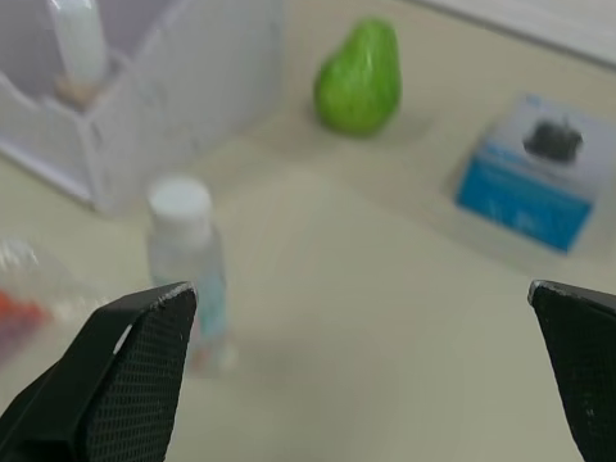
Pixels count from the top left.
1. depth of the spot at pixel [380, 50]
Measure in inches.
15.1 inches
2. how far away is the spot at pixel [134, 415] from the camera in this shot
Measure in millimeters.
70 millimeters
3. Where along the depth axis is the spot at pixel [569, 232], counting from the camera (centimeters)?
31.7 centimeters
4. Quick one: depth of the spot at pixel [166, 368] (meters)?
0.084 meters
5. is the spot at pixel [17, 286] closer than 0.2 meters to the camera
No
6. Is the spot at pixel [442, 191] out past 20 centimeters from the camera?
Yes
